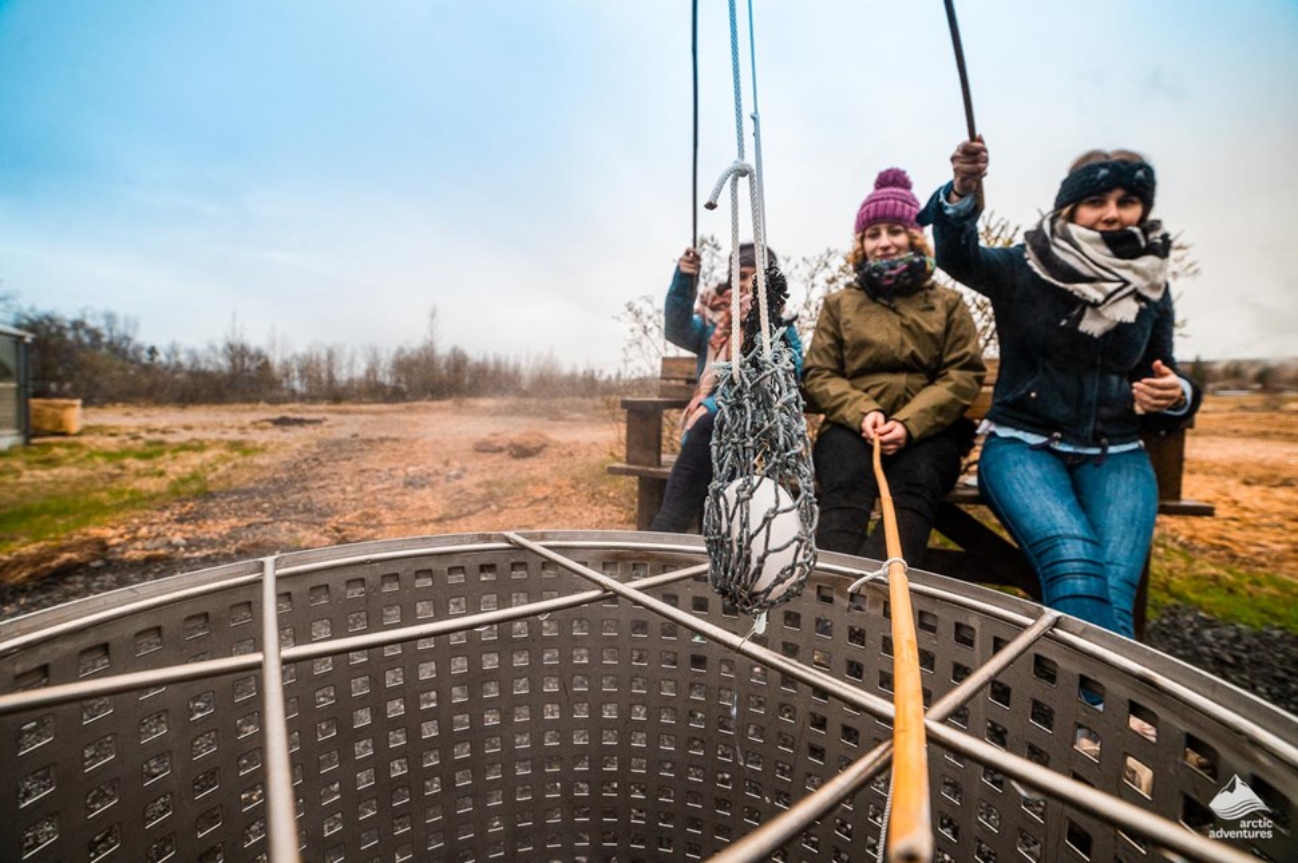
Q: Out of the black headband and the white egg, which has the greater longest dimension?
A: black headband
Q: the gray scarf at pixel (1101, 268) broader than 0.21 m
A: yes
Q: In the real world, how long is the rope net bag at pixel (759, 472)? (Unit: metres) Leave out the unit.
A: 0.40
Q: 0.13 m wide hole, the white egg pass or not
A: yes
